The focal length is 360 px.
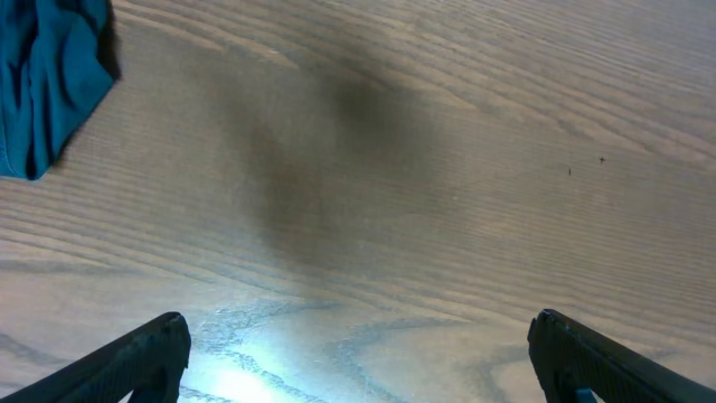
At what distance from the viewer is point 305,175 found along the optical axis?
28.7 centimetres

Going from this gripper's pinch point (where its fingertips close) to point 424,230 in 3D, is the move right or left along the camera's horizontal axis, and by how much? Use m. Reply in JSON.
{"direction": "right", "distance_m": 0.053}

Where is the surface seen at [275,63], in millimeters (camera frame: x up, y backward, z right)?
(114, -298, -70)

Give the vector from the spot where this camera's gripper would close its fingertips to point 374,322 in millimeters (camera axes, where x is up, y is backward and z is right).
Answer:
(-58, -182, 11)

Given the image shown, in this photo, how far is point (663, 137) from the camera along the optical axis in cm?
35.3

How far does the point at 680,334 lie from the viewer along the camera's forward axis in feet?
1.056

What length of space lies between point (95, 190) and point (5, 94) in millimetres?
77

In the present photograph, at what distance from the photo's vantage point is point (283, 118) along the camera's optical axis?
0.291m

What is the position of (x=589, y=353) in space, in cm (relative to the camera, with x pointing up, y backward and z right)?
(-3.0, -7.2, 4.6)

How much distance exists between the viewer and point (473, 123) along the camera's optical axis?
1.049 ft

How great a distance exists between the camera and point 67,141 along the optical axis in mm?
261

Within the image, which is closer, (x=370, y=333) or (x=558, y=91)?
(x=370, y=333)

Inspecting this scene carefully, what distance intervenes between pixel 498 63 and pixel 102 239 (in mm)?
355

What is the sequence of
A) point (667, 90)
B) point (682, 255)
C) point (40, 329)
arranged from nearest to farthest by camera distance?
point (40, 329), point (682, 255), point (667, 90)

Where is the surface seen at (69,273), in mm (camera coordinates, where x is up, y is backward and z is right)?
(-49, -247, -200)

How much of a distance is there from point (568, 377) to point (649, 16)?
1.494 feet

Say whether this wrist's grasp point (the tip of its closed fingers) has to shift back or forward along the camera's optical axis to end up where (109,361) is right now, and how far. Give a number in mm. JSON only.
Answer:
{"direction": "back", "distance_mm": 28}

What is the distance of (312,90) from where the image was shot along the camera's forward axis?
0.982 feet

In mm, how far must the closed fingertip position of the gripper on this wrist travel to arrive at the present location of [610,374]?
55

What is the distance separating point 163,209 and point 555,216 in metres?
0.320

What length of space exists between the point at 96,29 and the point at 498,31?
332 millimetres

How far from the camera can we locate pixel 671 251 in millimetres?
334

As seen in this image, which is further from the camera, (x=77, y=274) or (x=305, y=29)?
(x=305, y=29)

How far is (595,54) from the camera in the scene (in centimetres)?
35.6

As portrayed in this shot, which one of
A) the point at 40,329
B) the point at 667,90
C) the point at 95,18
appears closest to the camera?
the point at 40,329

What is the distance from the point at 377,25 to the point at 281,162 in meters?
0.151

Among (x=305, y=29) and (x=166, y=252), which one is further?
(x=305, y=29)
